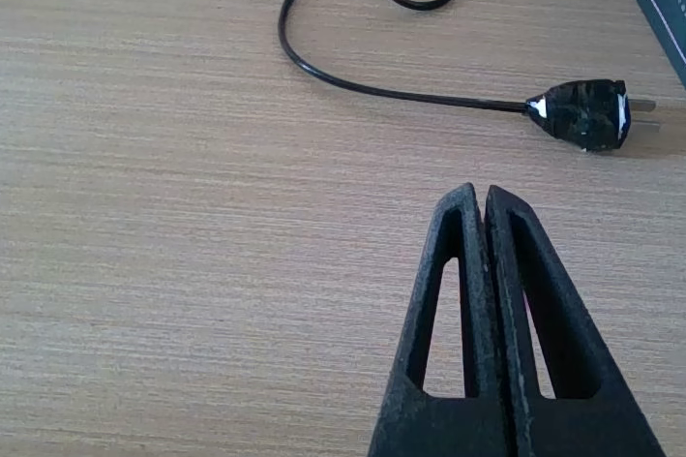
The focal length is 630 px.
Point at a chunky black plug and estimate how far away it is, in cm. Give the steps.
Location: (579, 110)
Opposite edges: (528, 115), (630, 115)
Apparent size = 630 - 528 = 102 px
Physical size: about 4.3 cm
Distance = focal length * physical size / apparent size = 630 * 4.3 / 102 = 26.6 cm
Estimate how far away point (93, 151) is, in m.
0.271
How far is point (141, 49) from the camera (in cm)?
30.3
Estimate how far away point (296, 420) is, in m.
0.215
